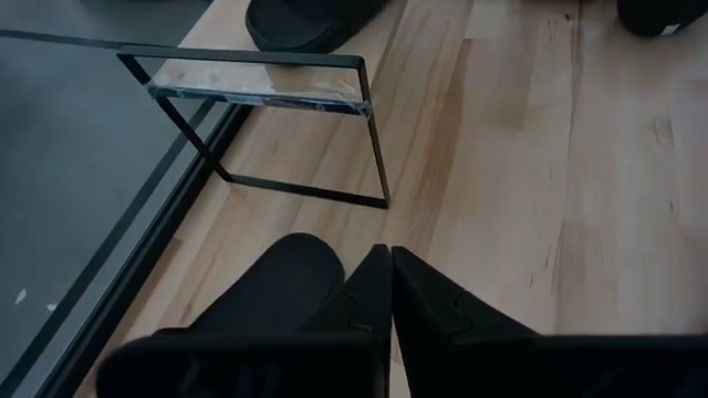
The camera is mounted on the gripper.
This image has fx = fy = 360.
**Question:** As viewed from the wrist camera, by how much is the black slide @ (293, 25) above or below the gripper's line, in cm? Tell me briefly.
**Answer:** Jog 8.8 centimetres up.

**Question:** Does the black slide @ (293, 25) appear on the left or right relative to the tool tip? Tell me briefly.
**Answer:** Looks like left.

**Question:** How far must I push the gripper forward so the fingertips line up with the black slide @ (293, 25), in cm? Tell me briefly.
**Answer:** Roughly 19.6 centimetres.

